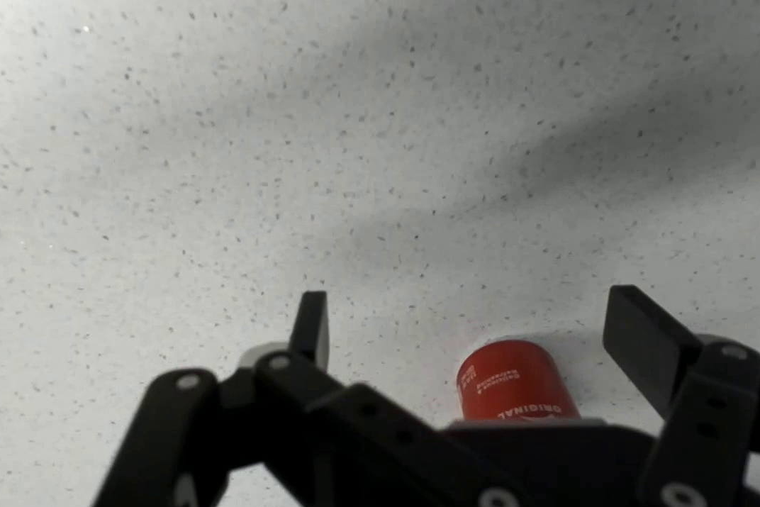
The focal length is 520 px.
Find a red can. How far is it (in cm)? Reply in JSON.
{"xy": [510, 385], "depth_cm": 25.7}
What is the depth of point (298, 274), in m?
0.265
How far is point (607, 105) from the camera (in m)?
0.225
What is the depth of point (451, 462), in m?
0.076
